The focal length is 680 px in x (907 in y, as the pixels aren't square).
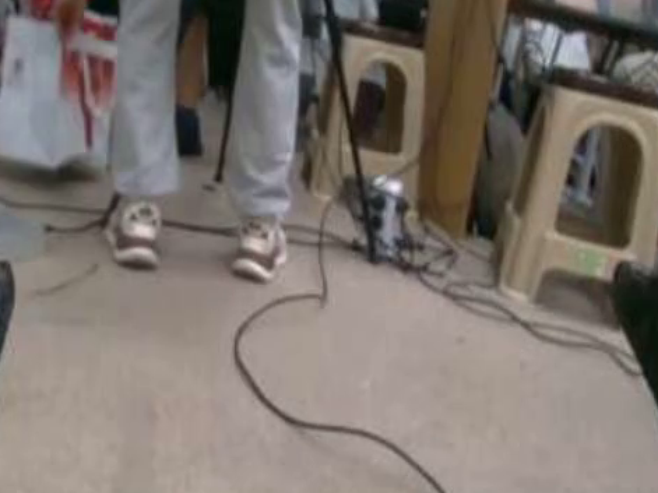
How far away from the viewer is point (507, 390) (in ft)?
4.263

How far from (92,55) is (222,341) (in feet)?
2.832

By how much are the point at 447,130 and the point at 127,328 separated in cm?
129.2

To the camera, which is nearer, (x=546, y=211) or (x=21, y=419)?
(x=21, y=419)

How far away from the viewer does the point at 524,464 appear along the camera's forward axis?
1.087 metres

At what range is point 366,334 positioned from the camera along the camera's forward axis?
1.344 metres

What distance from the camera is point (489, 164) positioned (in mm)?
2198

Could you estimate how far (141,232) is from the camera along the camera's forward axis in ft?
4.568

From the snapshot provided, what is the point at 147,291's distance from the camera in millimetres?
1256

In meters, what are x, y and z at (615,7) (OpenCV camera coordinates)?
(0.714, -0.451, 1.827)

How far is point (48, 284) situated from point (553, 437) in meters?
0.902

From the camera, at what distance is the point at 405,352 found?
1.328 m

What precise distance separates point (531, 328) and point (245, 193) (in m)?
0.692

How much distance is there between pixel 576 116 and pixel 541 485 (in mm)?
917

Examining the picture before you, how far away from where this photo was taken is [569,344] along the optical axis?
1583 millimetres

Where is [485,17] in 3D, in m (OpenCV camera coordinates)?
(0.446, -0.497, 2.063)

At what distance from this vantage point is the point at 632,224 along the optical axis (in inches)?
72.16

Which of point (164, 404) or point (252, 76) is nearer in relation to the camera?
point (164, 404)

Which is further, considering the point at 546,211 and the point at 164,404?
the point at 546,211

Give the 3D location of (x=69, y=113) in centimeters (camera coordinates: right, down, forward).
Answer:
(-66.3, -25.4, 168.8)

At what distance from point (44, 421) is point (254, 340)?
0.429m
